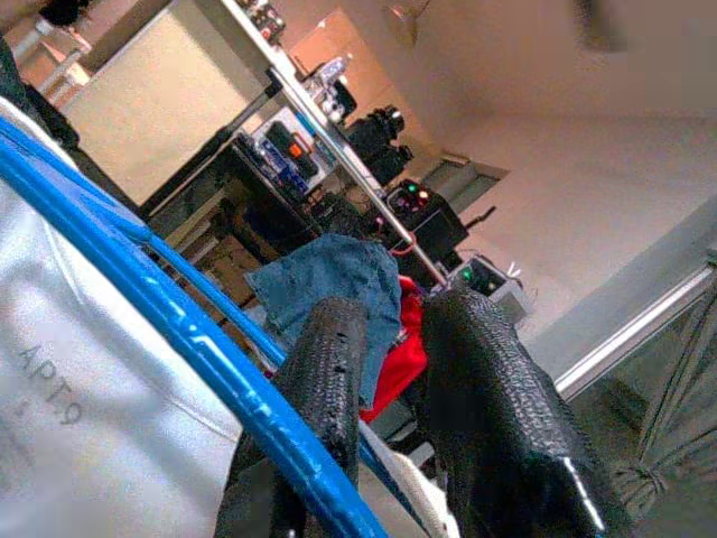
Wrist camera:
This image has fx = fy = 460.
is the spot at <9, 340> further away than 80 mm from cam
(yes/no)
Yes

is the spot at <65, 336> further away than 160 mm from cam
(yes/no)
No

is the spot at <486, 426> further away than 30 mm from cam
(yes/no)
Yes

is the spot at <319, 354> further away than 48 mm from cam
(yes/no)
Yes

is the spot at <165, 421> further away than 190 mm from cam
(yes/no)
No

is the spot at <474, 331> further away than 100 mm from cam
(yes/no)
No

